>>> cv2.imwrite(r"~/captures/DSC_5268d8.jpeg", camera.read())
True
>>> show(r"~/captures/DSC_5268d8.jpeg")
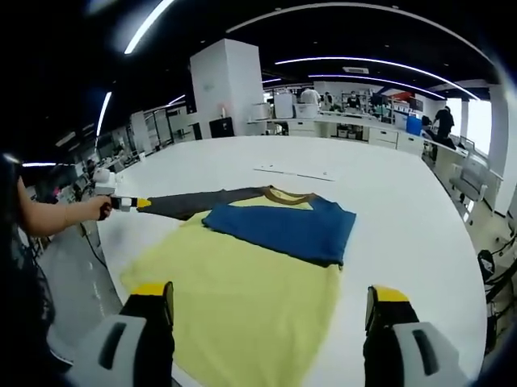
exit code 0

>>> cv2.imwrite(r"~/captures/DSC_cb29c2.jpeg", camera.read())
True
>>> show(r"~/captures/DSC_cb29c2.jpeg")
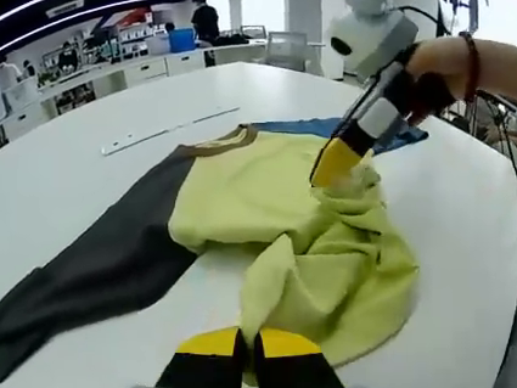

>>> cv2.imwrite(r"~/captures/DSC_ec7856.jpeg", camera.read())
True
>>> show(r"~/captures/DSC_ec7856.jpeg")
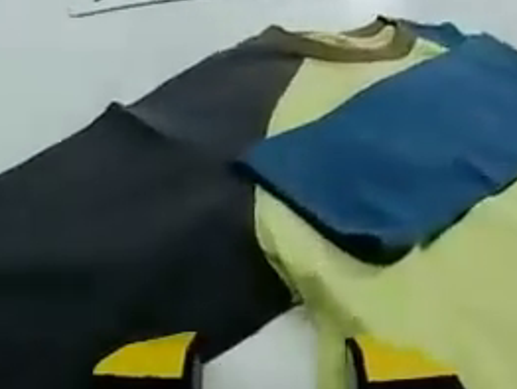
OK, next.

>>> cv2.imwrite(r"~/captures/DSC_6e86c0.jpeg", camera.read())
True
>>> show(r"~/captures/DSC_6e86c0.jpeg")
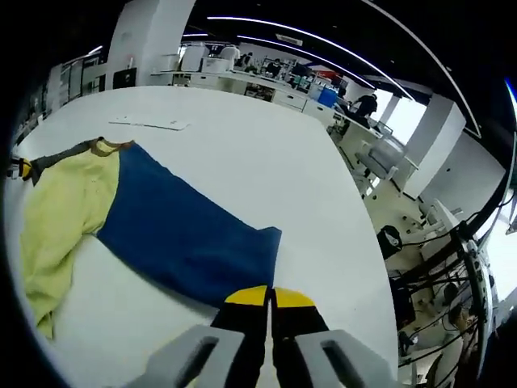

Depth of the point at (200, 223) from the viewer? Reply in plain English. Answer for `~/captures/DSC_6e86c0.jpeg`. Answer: It's 18.4 cm away.
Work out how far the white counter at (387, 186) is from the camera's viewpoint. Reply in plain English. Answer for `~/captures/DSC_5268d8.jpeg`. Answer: It's roughly 43.0 cm from the lens.
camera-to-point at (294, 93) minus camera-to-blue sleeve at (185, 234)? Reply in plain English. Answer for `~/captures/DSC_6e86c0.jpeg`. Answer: 169.3 cm farther.
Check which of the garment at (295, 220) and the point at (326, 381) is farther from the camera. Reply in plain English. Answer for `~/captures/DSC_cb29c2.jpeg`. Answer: The garment at (295, 220) is further.
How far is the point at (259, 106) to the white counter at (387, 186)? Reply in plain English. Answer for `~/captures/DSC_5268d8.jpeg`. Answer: The distance is about 253.4 cm.
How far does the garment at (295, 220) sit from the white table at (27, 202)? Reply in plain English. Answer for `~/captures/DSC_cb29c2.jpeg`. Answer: About 40.9 cm.
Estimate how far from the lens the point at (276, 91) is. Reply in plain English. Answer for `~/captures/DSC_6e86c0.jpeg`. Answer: 178.8 cm.
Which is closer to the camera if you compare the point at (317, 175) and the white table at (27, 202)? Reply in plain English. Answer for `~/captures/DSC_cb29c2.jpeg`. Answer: Should be the point at (317, 175).
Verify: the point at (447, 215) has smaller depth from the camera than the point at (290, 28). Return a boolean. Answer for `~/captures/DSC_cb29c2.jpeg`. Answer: True
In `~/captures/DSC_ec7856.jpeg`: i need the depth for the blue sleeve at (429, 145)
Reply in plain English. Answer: Roughly 20.9 cm from the viewpoint.
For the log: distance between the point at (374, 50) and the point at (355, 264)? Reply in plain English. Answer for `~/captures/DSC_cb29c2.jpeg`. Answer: The distance is about 17.7 cm.
